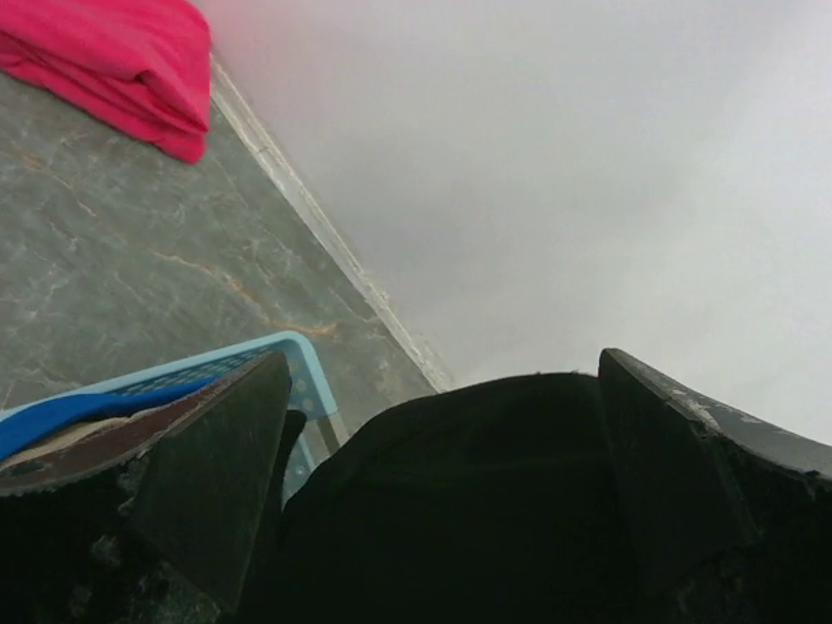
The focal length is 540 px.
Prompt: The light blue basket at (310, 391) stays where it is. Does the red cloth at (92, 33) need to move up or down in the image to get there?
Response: down

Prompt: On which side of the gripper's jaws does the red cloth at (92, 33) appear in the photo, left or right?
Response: left

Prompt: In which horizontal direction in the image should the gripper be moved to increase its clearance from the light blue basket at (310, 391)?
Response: right

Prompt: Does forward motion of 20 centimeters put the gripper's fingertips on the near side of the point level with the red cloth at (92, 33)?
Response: Yep

